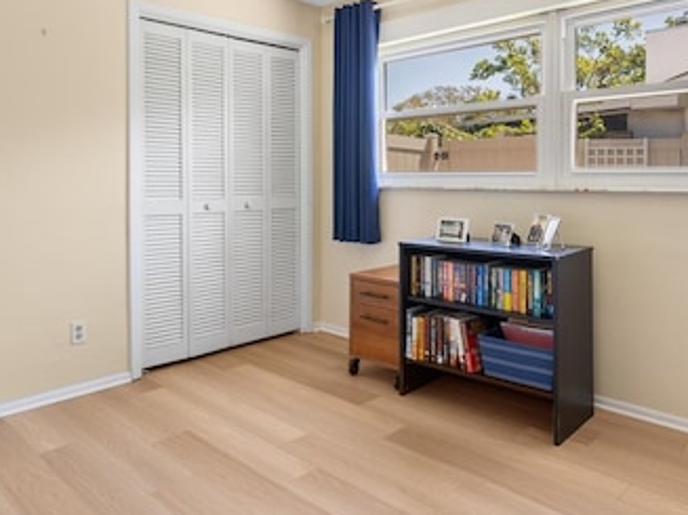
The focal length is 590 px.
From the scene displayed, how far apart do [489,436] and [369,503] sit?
78 cm

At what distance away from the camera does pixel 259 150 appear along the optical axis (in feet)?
13.2

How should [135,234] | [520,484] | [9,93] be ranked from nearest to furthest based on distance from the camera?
[520,484], [9,93], [135,234]

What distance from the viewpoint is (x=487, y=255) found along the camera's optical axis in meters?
2.93

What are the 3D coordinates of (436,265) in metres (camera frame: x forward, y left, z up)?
(3.14, -0.49, -0.03)

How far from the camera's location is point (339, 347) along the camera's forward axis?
410 centimetres

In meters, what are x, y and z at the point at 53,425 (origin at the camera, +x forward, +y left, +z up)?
(2.93, 1.36, -0.77)

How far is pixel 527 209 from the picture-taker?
3.20 meters

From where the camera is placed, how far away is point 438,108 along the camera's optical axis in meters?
3.63

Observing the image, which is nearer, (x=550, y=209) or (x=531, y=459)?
(x=531, y=459)

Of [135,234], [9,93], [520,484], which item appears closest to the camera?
[520,484]

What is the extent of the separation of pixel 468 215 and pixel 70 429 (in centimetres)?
233

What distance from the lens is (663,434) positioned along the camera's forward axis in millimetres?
2751

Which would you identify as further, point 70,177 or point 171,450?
point 70,177

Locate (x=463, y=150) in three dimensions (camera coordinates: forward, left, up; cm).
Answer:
(355, -74, 67)

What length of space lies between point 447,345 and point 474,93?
150 centimetres

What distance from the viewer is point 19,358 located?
3092mm

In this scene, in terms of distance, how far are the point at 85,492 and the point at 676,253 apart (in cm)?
266

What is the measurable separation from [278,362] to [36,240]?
1564mm

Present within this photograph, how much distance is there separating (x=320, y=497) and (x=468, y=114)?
2.28 metres

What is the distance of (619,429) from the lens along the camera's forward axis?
2.81 meters

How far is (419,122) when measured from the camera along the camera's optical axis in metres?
3.77

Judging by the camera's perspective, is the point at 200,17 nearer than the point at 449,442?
No
